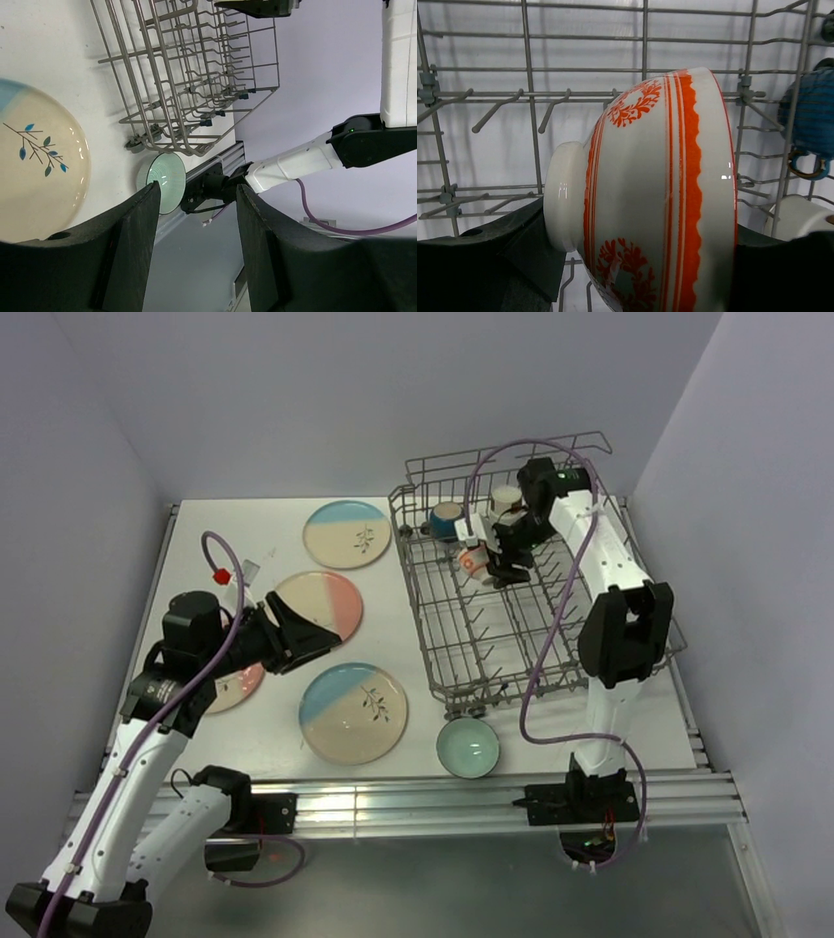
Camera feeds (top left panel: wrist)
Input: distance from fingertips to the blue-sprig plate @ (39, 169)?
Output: The gap is 10.2 in.
